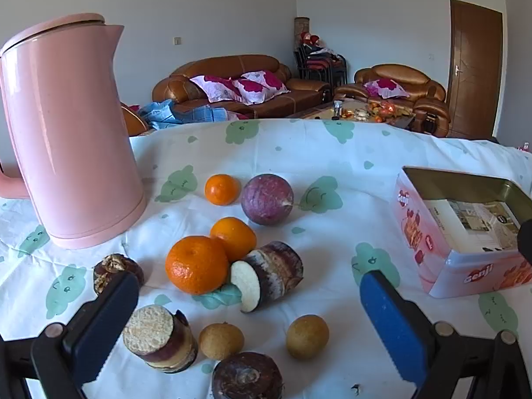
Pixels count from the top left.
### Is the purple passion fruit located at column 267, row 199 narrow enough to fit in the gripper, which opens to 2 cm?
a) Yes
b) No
b

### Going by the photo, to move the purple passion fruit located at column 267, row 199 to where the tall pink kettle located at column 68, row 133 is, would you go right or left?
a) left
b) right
a

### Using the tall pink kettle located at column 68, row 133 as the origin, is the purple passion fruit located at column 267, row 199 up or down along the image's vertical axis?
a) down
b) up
a

